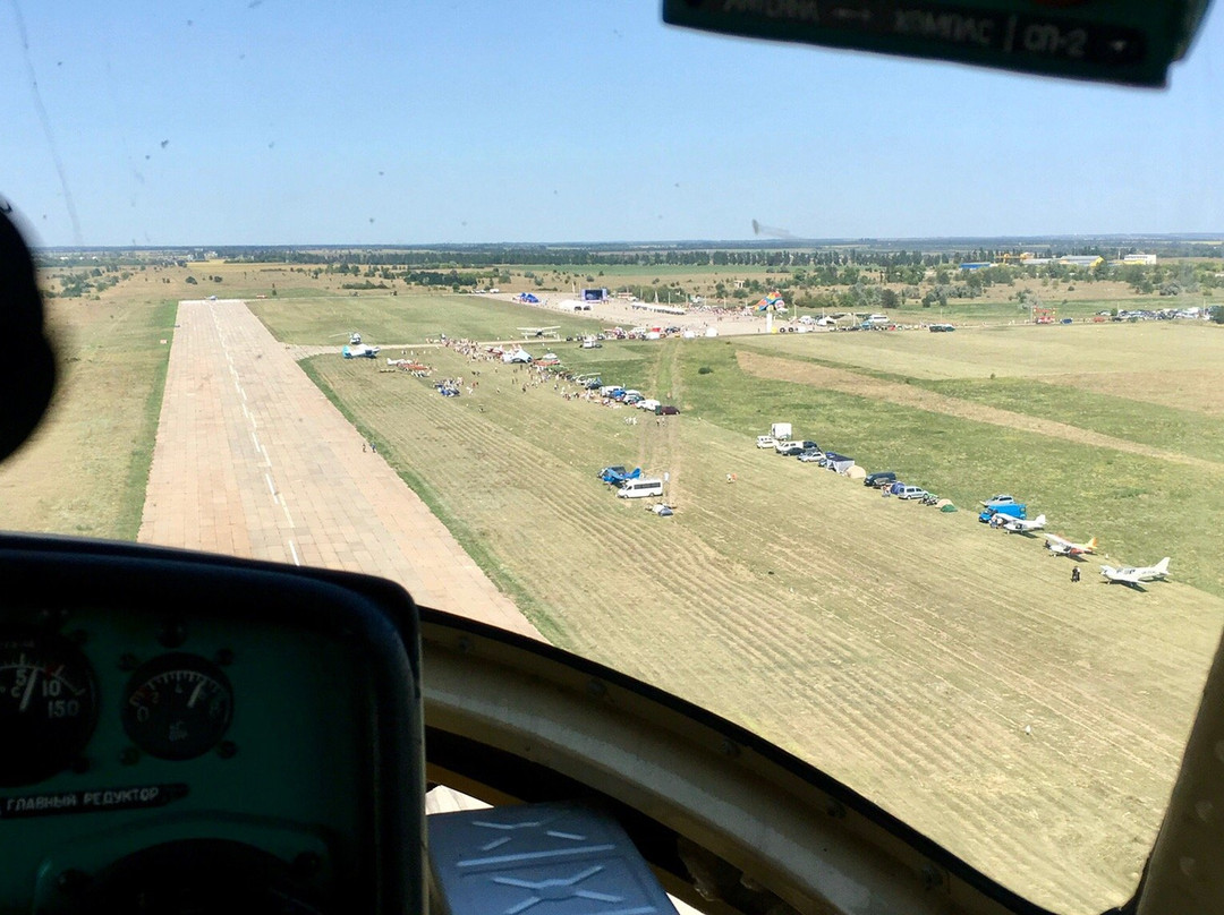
Question: Teleop here, how wide is the gauge dial located at 178,706 so I can set the jaws? (in mm) Return JSON.
Answer: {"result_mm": 58}

